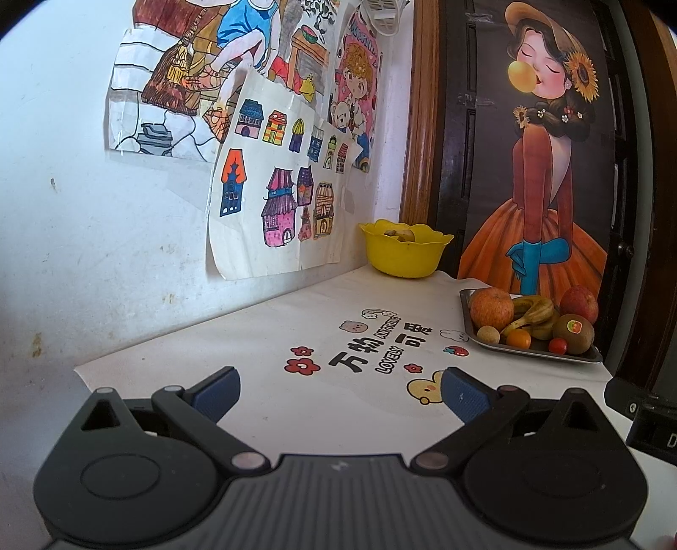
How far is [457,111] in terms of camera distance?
895 mm

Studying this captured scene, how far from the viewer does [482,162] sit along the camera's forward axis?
920 millimetres

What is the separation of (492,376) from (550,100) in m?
1.123

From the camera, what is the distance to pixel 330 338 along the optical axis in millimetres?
349

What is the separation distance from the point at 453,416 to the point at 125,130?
35.9cm

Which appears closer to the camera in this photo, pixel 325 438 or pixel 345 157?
pixel 325 438

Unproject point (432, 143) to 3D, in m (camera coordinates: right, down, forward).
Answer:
(0.250, -0.409, 0.756)

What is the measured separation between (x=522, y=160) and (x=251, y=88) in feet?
3.150

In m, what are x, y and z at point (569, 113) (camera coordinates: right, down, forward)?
(0.850, -0.672, 0.783)

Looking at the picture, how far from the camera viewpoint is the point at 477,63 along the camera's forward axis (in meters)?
0.824

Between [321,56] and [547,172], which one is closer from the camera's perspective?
[321,56]

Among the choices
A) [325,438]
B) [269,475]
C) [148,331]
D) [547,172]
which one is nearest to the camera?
[269,475]

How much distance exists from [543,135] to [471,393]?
1.159 m

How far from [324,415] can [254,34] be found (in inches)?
16.77

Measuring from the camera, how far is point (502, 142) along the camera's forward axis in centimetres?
88.4

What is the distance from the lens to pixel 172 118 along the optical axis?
234mm

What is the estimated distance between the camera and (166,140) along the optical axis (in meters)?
0.238

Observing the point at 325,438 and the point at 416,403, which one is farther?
the point at 416,403

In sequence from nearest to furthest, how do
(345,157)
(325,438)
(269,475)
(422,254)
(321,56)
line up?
(269,475), (325,438), (321,56), (345,157), (422,254)

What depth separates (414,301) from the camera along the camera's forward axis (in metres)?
0.533

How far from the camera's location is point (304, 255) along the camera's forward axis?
514mm

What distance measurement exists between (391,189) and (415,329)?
1.759 ft

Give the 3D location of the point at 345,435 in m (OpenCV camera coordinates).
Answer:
(0.004, 0.094, 0.194)
